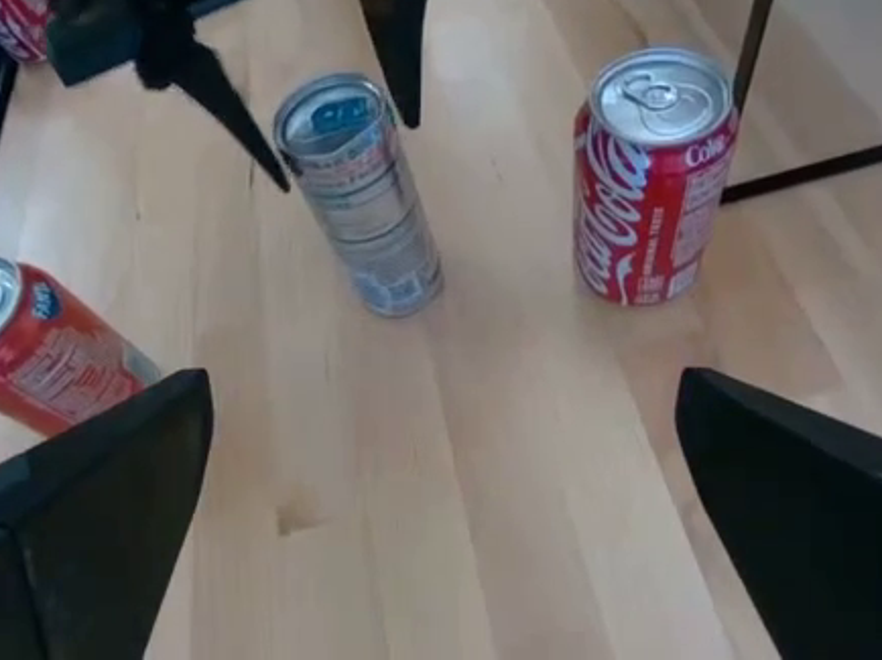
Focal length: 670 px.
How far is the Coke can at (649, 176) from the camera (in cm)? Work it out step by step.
True size ≈ 6.0 cm
Opposite edges: (576, 176), (726, 176)
Apparent size = 726 - 576 = 150 px
Depth = focal length · true size / apparent size = 670 · 6.0 / 150 = 26.8 cm
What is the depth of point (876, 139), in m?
0.372
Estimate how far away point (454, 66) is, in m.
0.484
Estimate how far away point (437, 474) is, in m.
0.330
